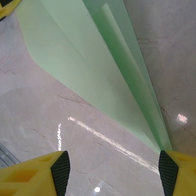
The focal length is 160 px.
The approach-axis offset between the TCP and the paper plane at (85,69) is 0.040 metres.
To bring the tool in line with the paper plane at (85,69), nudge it left.
